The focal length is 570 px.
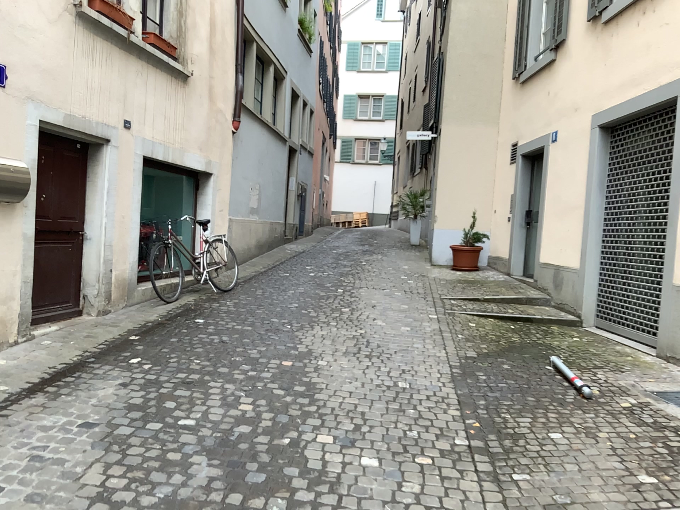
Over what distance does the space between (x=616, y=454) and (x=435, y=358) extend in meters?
1.87

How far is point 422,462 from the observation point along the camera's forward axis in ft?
10.0

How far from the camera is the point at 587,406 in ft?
12.6

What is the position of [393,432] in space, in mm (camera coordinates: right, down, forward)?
(350, 1060, 3395)

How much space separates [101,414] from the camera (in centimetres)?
335

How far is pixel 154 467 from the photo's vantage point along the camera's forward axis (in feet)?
9.20

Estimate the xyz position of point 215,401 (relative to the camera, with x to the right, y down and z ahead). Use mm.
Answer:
(-769, 940, 3668)

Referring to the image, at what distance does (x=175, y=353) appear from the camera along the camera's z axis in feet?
15.0

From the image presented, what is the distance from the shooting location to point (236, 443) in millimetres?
3113

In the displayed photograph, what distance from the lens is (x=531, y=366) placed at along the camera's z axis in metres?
4.75

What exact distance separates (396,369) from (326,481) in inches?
72.5

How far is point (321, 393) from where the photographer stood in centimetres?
395

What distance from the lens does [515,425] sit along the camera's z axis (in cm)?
356

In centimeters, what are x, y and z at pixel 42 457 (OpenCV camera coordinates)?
(-145, 100, 283)
